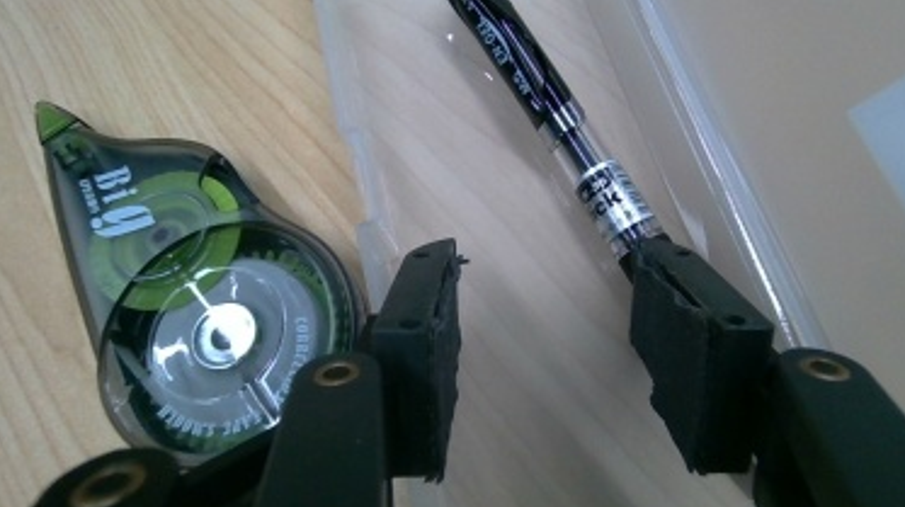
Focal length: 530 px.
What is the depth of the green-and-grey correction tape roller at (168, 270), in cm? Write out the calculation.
Physical size ~ 4.7 cm
Edges: (79, 293), (309, 235)
Apparent size = sqrt((309 - 79)**2 + (293 - 235)**2) = 237 px
Depth = focal length * physical size / apparent size = 530 * 4.7 / 237 = 10.5 cm
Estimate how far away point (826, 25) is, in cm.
14.3
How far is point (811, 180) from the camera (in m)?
0.127
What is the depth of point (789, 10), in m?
0.145
